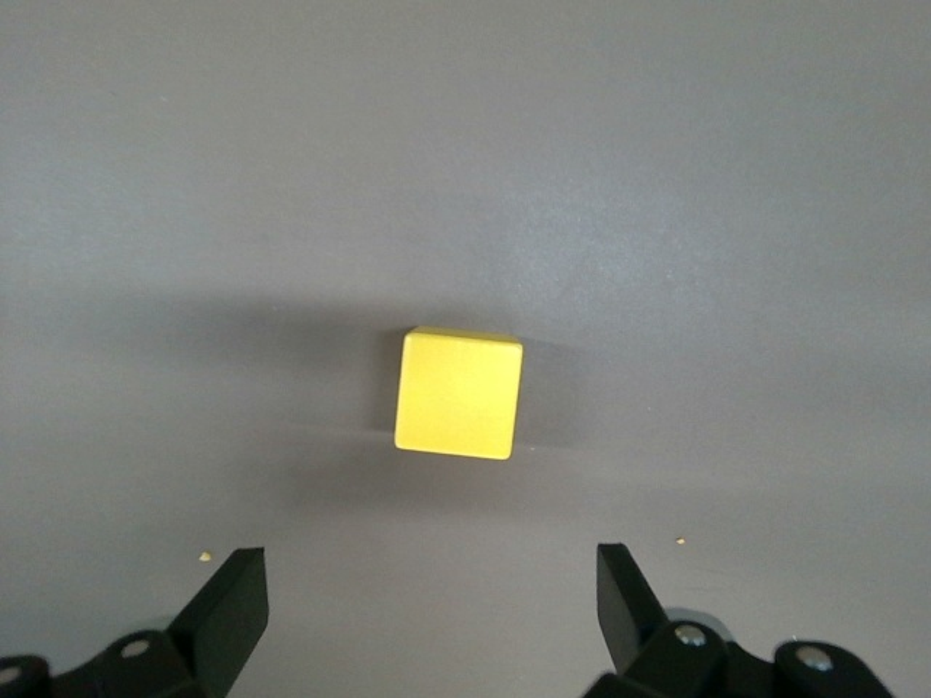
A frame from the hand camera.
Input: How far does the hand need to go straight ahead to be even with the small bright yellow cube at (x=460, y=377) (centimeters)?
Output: Still 7.4cm.
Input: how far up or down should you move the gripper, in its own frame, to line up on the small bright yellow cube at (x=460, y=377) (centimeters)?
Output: Move 4.1cm up.
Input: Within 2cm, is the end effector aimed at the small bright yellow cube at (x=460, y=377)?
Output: Nope
